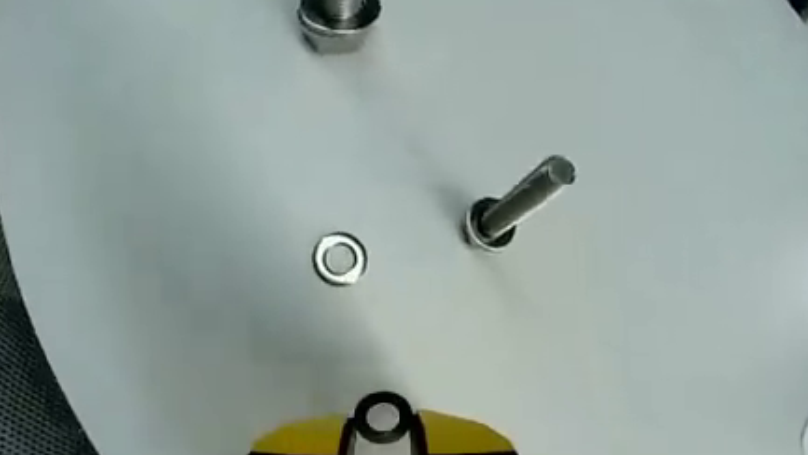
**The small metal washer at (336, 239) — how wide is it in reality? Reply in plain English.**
Best guess: 1.9 centimeters.

